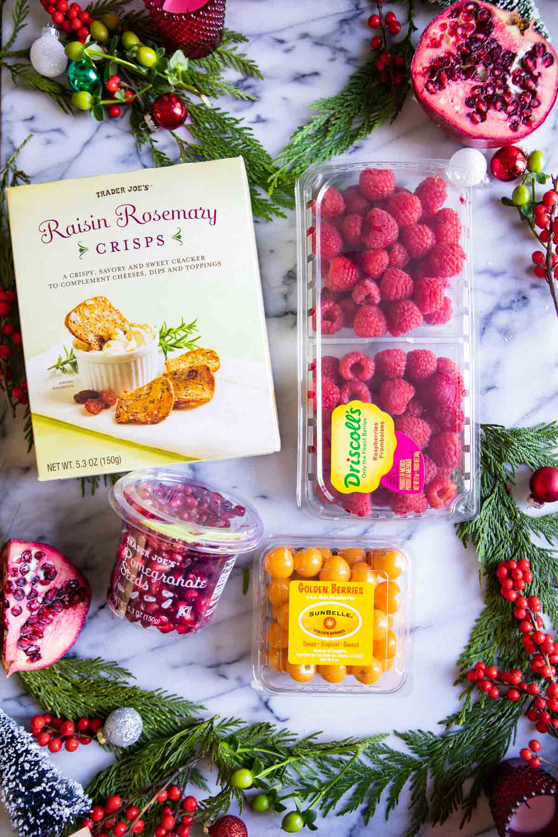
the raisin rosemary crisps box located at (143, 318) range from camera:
22.1 inches
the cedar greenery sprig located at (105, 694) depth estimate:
23.8 inches
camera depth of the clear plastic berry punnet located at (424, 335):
22.8 inches
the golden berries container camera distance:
22.6 inches
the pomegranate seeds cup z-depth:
21.6 inches
